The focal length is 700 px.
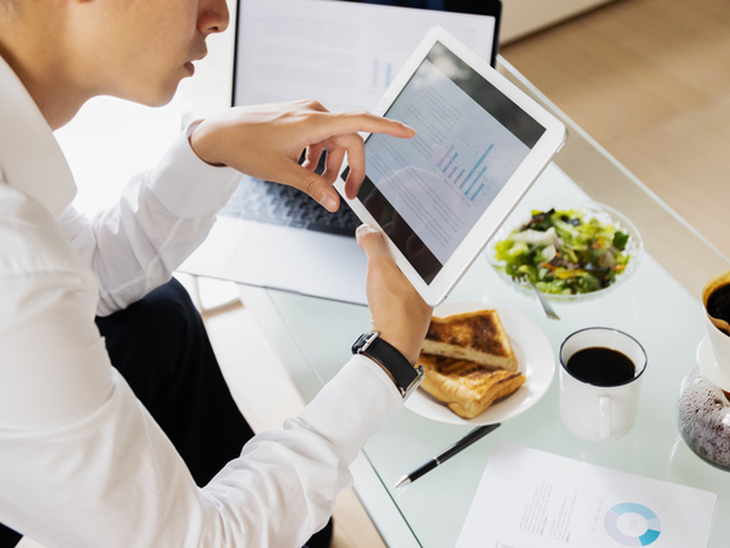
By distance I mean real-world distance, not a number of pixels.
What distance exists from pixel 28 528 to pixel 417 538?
0.43 m

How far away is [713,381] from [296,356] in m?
0.63

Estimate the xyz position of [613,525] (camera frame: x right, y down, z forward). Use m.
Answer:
(0.28, 0.29, 0.80)

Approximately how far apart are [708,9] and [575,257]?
260 centimetres

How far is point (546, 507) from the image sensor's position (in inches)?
32.5

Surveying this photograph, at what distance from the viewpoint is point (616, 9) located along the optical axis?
10.5 feet

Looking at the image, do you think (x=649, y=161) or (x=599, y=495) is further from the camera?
(x=649, y=161)

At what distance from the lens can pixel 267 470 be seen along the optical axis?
779mm

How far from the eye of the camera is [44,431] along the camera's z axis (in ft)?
2.02

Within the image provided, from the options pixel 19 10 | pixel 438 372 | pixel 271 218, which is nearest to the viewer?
pixel 19 10

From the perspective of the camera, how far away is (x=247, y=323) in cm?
209

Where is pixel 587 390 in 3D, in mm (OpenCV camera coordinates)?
(258, 135, 814)

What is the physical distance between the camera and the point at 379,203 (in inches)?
39.1

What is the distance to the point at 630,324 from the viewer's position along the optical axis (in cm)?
109

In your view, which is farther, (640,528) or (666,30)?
(666,30)

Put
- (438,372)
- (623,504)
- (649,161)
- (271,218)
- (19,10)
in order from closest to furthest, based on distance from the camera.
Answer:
(19,10) < (623,504) < (438,372) < (271,218) < (649,161)

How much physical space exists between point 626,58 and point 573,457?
2.46 meters

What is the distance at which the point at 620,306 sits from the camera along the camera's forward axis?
44.3 inches

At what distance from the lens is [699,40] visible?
2.96 m

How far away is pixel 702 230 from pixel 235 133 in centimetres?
166

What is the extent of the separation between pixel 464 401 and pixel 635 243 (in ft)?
1.52

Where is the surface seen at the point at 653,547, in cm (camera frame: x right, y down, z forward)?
(32, 30, 78)

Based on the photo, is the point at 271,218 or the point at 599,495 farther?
the point at 271,218
